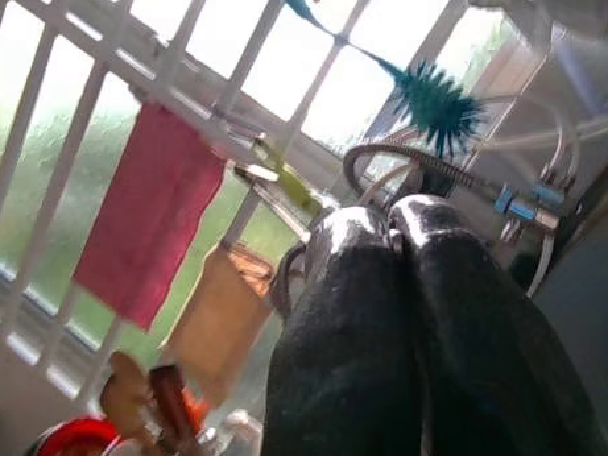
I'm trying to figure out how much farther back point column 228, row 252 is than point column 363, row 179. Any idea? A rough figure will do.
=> 141 mm
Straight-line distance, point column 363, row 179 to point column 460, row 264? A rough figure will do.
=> 583 mm
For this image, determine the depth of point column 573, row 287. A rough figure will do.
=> 536 mm
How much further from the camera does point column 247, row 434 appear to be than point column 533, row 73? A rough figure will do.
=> 234 mm
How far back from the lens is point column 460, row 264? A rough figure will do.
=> 69 mm
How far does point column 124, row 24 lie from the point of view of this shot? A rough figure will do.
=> 817 mm
